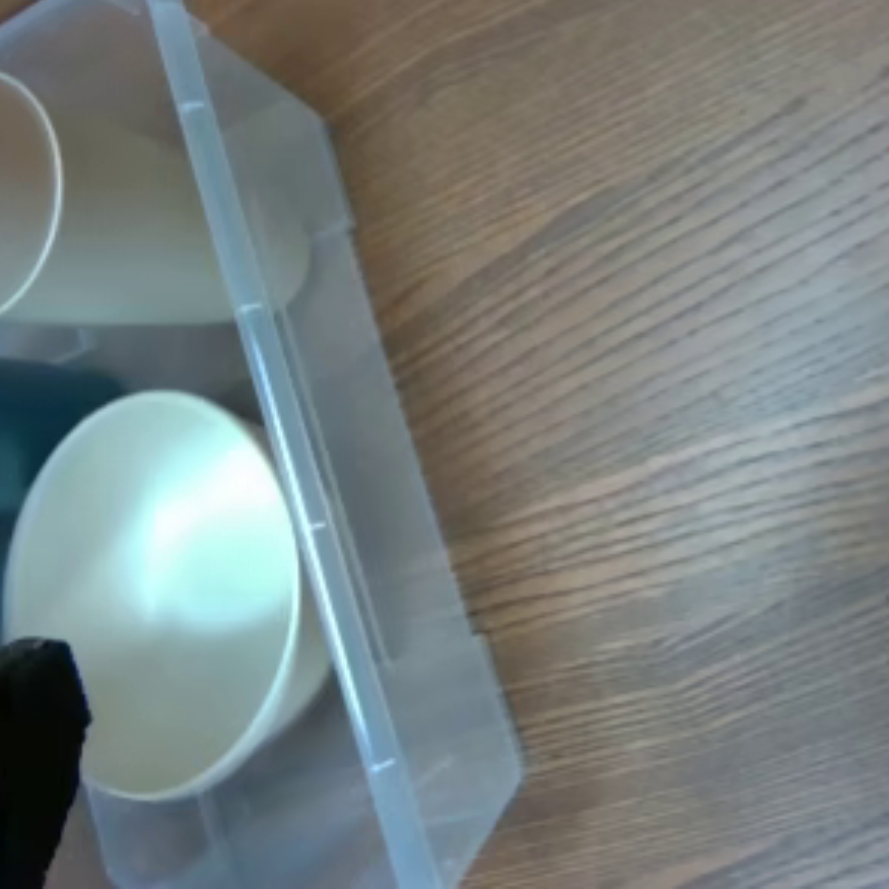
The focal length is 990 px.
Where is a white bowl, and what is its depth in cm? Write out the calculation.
Position in the image: (156, 558)
Edge pixels: (94, 414), (216, 781)
Span in pixels = √((216 − 94)² + (781 − 414)²) = 387 px
Actual span ≈ 17.1 cm
Distance = focal length × actual span ÷ span in pixels = 990 × 17.1 ÷ 387 = 43.7 cm
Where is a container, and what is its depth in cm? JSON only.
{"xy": [263, 832], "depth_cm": 48.5}
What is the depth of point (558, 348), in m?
0.448
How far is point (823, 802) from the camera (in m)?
0.399
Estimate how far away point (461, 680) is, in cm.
44.1
